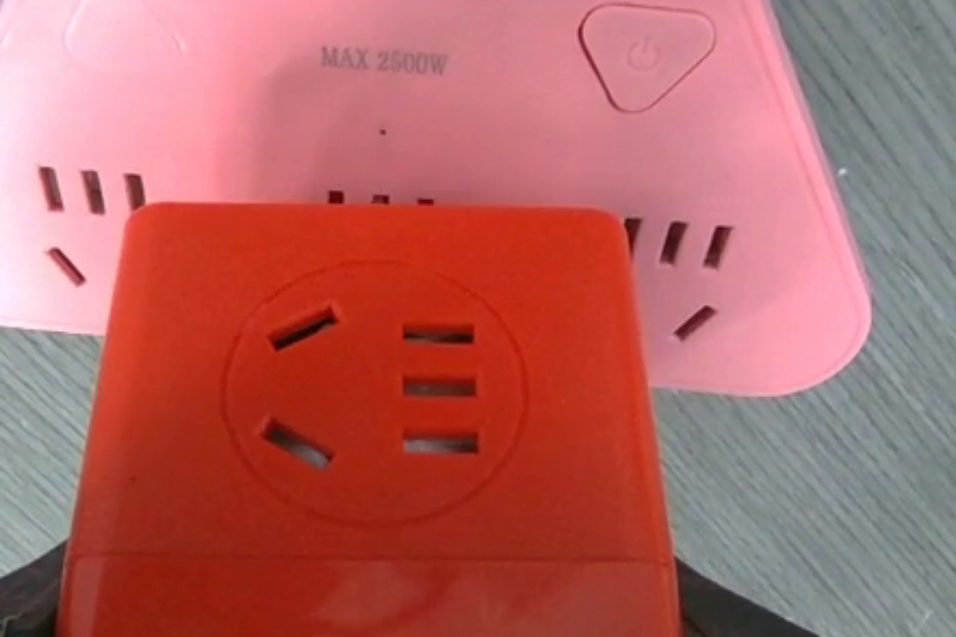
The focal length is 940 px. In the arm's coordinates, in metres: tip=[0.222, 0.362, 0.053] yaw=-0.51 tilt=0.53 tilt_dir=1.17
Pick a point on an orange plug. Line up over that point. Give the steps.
Orange plug: at (369, 514)
Spot straight below the gripper: (373, 514)
Error right in the image ≈ 0.004 m
Error up in the image ≈ 0.025 m
Image right, in the arm's axes = (cos(yaw), sin(yaw)) = (cos(-0.51), sin(-0.51)) = (0.873, -0.488)
Image up, in the arm's axes = (-sin(yaw), cos(yaw)) = (0.488, 0.873)
Move = error right × image right + error up × image up = 0.004 × (0.873, -0.488) + 0.025 × (0.488, 0.873) = (0.016, 0.020) m
New position = tip + move = (0.222, 0.362) + (0.016, 0.020) = (0.238, 0.382) m
Distance to move = √(0.016² + 0.020²) = 0.026 m
Lined up to begin with (within 0.02 m)? 0.026 ≥ 0.02, so no
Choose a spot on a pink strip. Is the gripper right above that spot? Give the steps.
Pink strip: at (380, 81)
Spot straight below the gripper: (373, 514)
Error right in the image ≈ 0.002 m
Error up in the image ≈ 0.065 m
Image right, in the arm's axes = (cos(yaw), sin(yaw)) = (cos(-0.51), sin(-0.51)) = (0.873, -0.488)
Image up, in the arm's axes = (-sin(yaw), cos(yaw)) = (0.488, 0.873)
Move = error right × image right + error up × image up = 0.002 × (0.873, -0.488) + 0.065 × (0.488, 0.873) = (0.033, 0.056) m
New position = tip + move = (0.222, 0.362) + (0.033, 0.056) = (0.255, 0.418) m
Distance to move = √(0.033² + 0.056²) = 0.065 m
Lined up (within 0.02 m)? 0.065 ≥ 0.02, so no
